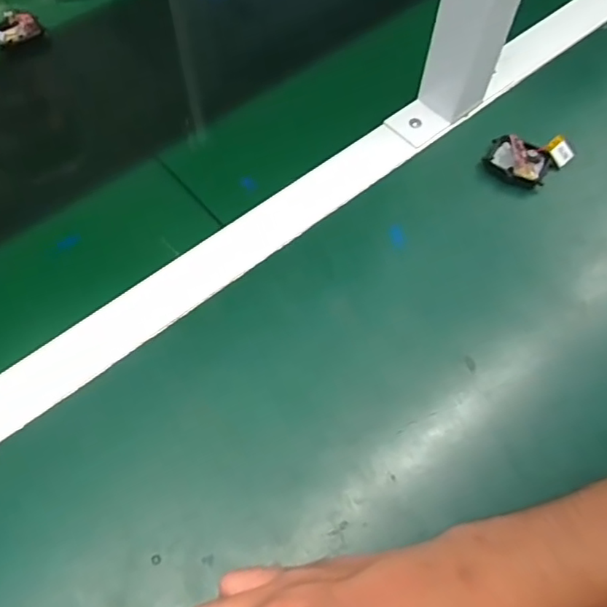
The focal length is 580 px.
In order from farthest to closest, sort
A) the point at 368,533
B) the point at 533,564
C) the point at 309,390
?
the point at 309,390
the point at 368,533
the point at 533,564

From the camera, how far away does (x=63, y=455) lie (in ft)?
1.170

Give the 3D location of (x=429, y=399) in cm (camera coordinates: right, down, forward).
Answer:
(8.0, 6.0, 37.6)

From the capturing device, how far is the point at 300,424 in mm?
367

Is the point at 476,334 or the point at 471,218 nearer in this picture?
the point at 476,334

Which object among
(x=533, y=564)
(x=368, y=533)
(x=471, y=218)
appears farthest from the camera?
(x=471, y=218)

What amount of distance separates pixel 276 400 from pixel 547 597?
17.7cm

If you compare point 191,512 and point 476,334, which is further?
point 476,334

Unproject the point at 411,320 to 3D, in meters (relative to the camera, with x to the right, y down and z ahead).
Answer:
(0.073, 0.011, 0.401)

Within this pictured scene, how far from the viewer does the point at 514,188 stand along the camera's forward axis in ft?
1.459

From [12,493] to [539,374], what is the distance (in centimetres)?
33.4

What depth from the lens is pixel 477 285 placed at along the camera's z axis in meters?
0.415

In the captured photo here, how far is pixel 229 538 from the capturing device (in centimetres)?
33.6

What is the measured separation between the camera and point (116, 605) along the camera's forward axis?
322 mm

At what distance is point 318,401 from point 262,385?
0.037 m

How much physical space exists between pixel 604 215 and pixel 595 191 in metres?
0.020

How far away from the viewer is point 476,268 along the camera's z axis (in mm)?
419

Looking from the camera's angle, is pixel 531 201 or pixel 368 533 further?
pixel 531 201

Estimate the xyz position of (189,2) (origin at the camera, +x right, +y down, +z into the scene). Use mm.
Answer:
(-149, -394, 726)

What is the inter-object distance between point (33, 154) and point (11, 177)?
63mm

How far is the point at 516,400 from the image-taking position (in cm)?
37.3

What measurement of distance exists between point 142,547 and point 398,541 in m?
0.144

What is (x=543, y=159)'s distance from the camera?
1.479 feet
